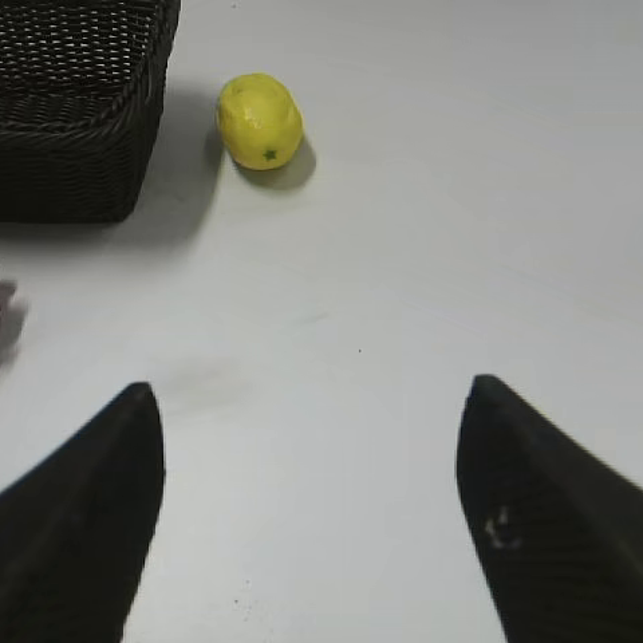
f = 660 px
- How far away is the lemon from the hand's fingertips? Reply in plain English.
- Distance from the claw tips to the lemon is estimated at 15.3 inches.
